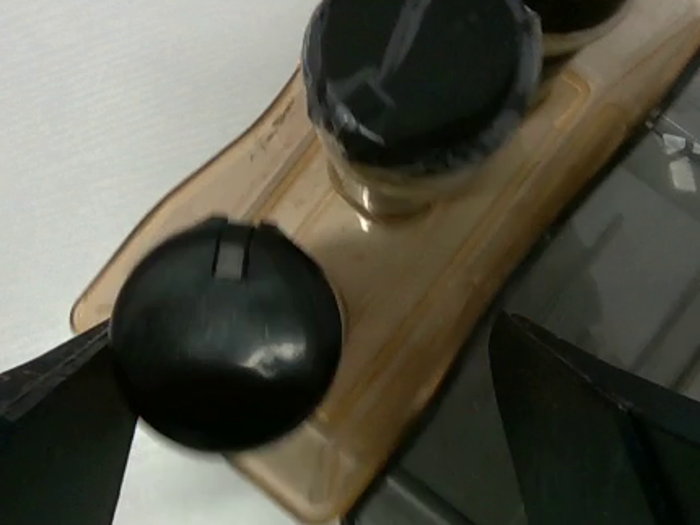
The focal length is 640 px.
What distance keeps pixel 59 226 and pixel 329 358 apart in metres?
0.146

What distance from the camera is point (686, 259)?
0.211 m

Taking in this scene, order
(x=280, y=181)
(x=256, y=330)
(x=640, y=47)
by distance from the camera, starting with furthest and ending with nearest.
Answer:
(x=280, y=181)
(x=640, y=47)
(x=256, y=330)

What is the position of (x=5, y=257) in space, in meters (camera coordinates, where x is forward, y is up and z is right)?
(0.215, 0.002, -0.119)

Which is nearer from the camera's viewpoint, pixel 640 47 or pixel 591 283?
pixel 640 47

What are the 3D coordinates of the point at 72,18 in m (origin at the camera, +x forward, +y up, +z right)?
(0.219, 0.087, -0.099)

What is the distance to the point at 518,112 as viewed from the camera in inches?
4.32

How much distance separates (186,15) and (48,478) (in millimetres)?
171

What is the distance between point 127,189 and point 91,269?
30mm

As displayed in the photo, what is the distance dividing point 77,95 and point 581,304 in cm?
18.5

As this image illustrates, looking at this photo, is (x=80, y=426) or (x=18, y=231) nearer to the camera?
(x=80, y=426)

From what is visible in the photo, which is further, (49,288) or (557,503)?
(49,288)

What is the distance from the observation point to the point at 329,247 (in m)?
0.213

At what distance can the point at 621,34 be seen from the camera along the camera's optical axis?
0.534 feet

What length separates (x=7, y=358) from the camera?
0.699 ft

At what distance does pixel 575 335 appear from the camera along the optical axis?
0.211m

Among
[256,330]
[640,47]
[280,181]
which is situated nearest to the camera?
[256,330]

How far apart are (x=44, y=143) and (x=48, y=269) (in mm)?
44

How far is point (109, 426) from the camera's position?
0.124 meters

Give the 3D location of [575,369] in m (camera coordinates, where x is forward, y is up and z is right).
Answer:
(0.106, -0.017, 0.036)

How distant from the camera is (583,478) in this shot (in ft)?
0.328

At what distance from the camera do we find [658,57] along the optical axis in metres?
0.154

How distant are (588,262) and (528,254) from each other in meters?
0.019
